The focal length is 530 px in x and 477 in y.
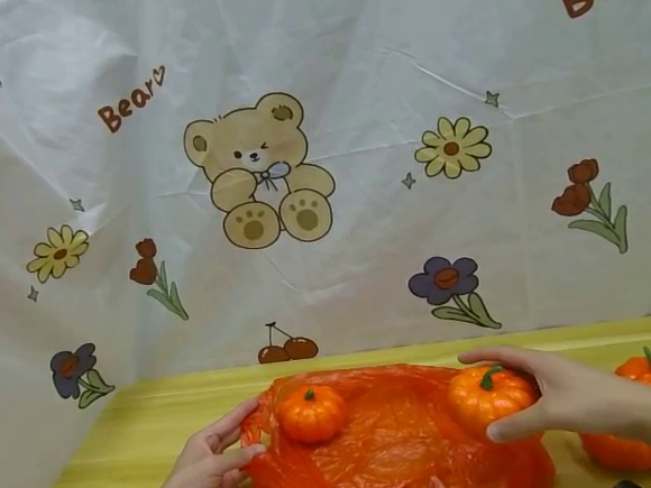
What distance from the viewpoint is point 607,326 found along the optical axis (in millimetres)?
737

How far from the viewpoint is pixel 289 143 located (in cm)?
68.6

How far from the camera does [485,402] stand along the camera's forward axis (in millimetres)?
468

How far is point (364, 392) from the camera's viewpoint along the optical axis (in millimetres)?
702

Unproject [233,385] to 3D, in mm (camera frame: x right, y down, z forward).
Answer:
(-141, 239, 794)

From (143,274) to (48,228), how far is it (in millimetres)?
208

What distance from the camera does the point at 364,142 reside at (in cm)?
67.7

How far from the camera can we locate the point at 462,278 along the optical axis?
73.5 cm

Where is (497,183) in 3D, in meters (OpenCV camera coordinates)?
(0.216, -0.085, 0.675)

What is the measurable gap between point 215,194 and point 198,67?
17.7 centimetres

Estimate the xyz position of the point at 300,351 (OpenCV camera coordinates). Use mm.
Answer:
(-39, 186, 819)

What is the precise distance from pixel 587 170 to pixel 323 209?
335 mm

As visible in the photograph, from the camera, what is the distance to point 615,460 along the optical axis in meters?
0.510

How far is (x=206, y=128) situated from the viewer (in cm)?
67.2

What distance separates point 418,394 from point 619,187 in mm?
386

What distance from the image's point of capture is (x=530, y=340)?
724 millimetres
